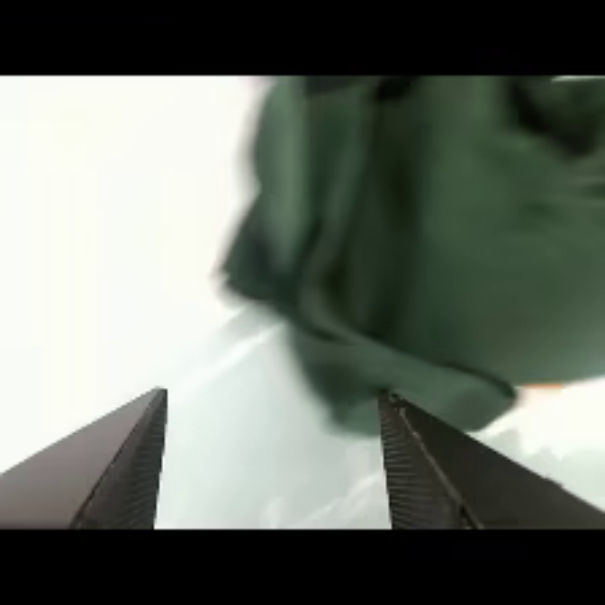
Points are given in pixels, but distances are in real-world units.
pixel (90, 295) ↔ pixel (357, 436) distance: 176 mm
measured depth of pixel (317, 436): 387 mm
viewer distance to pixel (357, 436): 388 mm
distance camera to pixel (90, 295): 368 mm
